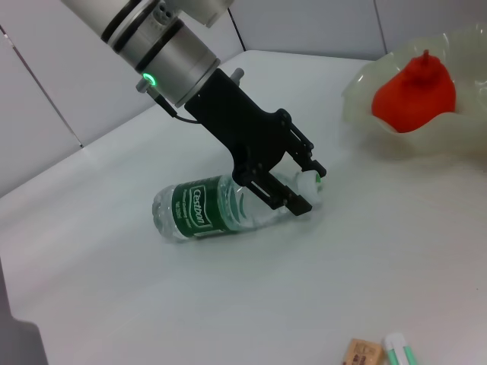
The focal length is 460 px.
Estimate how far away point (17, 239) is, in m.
0.67
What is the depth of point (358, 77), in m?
0.56
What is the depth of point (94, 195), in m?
0.70
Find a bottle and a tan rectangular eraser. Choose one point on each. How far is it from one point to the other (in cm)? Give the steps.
Bottle: at (214, 205), depth ≈ 44.7 cm
Tan rectangular eraser: at (364, 353), depth ≈ 30.3 cm
Gap in the image plane ≈ 14.1 cm
Depth gap = 44.7 − 30.3 = 14.4 cm
Total distance = √(gap in the image plane² + depth gap²) = √(14.1² + 14.4²) = 20.2 cm
